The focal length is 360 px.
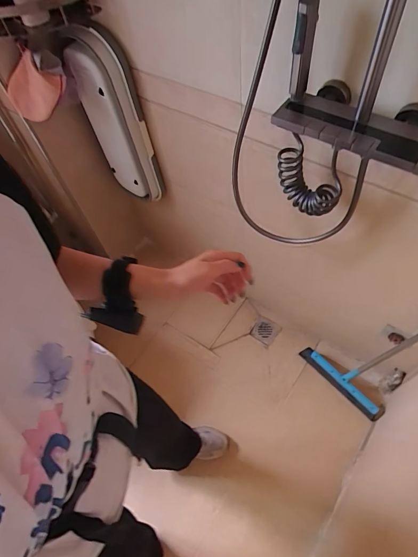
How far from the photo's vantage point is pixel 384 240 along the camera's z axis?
2.763 feet

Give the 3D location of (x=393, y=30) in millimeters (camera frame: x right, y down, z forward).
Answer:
(244, -328, 471)

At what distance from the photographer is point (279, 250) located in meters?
1.154

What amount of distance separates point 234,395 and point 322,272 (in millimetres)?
582

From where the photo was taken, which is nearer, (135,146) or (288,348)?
(135,146)

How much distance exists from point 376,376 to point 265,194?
33.96 inches

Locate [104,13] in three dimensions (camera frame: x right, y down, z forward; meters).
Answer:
(-0.228, -0.578, 0.775)

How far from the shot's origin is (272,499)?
117.7cm

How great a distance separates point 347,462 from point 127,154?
4.067ft

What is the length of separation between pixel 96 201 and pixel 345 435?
1.221 m

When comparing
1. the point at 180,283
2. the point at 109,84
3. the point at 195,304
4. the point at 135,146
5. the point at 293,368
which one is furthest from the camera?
the point at 195,304

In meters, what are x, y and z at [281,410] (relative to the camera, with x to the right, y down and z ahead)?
(0.266, 0.486, 1.311)

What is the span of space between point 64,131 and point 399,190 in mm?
900

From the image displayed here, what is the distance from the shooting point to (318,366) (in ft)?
4.346

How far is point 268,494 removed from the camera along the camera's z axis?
1186mm

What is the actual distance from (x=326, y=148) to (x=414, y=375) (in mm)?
862

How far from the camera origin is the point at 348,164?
734 millimetres

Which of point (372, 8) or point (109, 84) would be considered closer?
point (372, 8)

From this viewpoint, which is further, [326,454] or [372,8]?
[326,454]

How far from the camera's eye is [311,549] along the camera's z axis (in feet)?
3.565

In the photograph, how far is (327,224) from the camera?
89.9 centimetres

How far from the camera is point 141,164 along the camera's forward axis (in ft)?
3.627

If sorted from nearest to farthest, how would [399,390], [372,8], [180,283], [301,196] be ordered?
1. [180,283]
2. [372,8]
3. [301,196]
4. [399,390]
